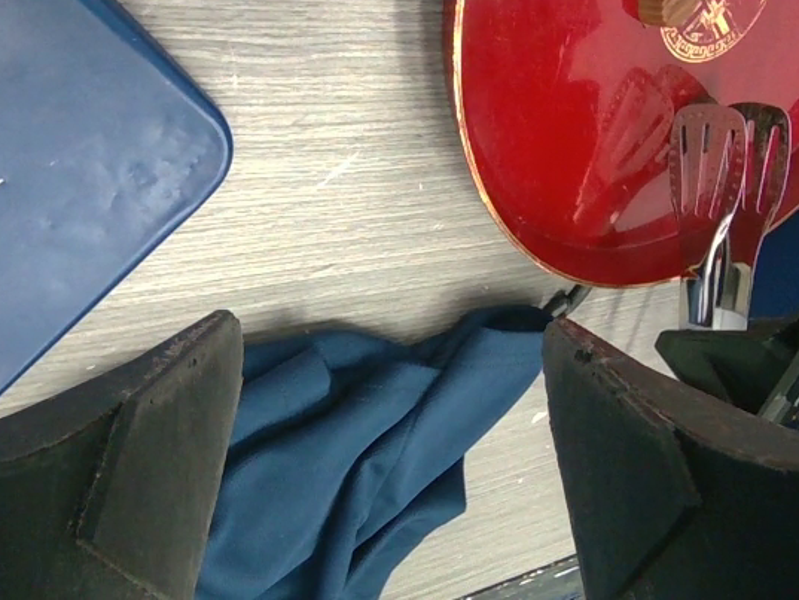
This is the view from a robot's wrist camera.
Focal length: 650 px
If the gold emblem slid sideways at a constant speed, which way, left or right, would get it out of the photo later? Left
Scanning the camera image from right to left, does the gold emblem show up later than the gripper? No
